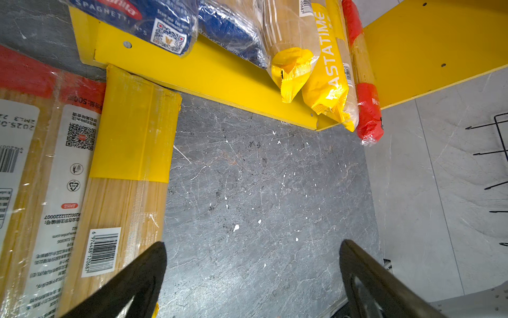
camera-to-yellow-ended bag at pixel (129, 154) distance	20.6 centimeters
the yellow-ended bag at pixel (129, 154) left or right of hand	left
